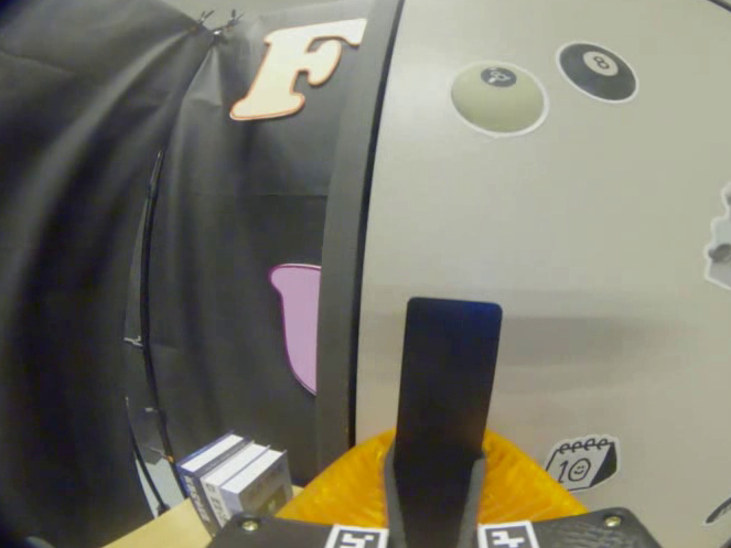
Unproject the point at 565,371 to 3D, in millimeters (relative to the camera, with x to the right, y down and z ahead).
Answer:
(73, 42, 115)

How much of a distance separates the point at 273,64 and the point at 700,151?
0.772 metres

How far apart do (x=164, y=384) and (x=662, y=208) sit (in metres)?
0.811

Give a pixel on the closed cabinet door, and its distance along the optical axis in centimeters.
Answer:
(603,299), 11.2 centimeters

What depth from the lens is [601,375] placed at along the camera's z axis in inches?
4.44

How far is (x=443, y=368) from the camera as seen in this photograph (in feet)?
0.329

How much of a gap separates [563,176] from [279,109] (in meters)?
0.653

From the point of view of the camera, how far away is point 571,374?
0.377ft

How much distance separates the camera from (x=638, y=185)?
0.109 m

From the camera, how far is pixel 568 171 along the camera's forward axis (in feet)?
0.371

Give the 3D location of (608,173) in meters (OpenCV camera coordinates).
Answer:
(0.090, -0.046, 0.111)

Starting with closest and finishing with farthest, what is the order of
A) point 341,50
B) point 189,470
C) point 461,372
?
point 461,372
point 189,470
point 341,50

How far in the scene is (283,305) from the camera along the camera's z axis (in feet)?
1.987

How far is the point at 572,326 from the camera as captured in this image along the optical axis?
0.377 feet

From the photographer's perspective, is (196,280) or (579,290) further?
(196,280)

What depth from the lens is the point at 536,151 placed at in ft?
0.376

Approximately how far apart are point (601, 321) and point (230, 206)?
0.652m

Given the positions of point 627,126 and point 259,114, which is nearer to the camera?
point 627,126
